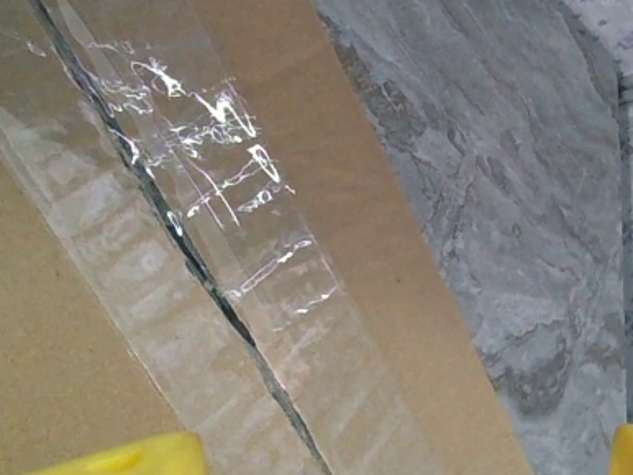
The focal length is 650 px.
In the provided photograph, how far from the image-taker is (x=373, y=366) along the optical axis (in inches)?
6.22

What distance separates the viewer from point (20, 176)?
109mm

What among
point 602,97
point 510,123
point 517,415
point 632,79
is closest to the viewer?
point 517,415

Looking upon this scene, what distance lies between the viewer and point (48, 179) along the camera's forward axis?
0.112 metres

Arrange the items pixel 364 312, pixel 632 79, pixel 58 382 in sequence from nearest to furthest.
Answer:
1. pixel 58 382
2. pixel 364 312
3. pixel 632 79

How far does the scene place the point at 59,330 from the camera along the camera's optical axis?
0.365 feet

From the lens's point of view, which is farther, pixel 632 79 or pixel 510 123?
pixel 632 79

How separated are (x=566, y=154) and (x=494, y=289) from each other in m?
0.207

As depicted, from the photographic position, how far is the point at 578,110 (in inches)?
25.85

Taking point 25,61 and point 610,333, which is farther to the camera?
point 610,333

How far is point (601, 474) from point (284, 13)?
591 millimetres

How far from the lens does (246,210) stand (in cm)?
13.9

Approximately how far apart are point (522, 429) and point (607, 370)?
0.587 feet

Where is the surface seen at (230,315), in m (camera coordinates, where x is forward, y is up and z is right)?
(0.133, -0.016, -0.017)

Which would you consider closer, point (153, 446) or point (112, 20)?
point (153, 446)

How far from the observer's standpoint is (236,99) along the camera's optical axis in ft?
0.459

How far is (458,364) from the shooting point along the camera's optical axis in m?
0.183

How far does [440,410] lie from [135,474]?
0.111 meters

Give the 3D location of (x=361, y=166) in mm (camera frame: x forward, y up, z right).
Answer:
(165, 18, 12)

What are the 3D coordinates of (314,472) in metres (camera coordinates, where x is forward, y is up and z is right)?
(0.141, -0.051, 0.000)

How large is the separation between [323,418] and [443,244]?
0.333 meters

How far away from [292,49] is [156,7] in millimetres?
35

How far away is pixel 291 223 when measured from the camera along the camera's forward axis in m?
0.146
